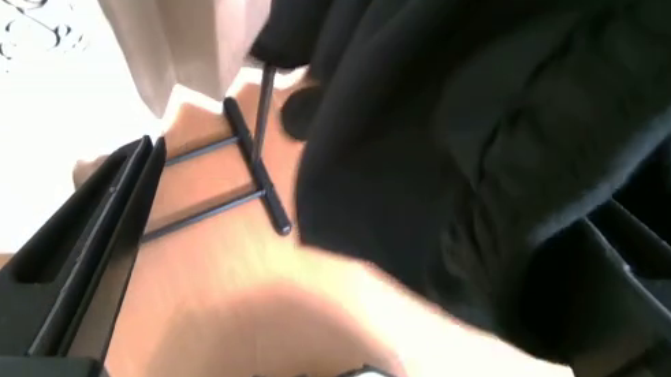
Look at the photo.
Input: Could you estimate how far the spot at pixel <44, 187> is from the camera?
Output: Approx. 64.5 cm
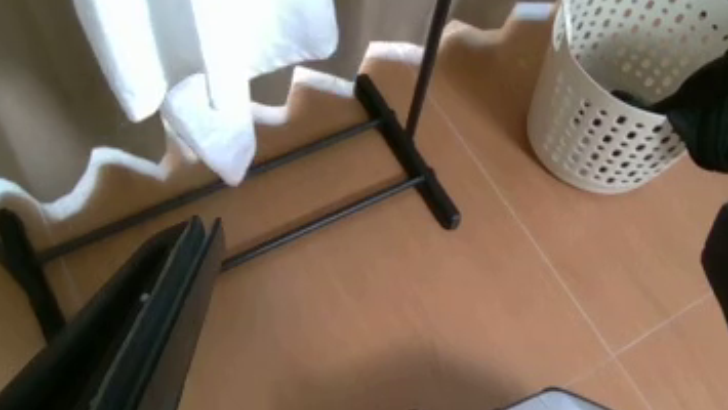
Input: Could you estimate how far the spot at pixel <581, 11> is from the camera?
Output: Approx. 141.3 cm
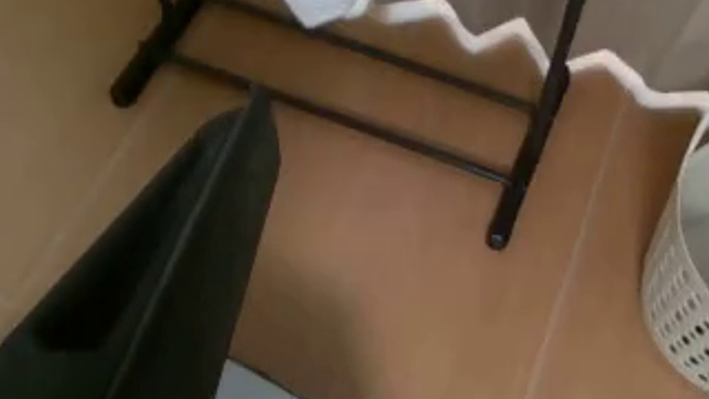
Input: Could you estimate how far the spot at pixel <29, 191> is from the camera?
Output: Approx. 139.1 cm
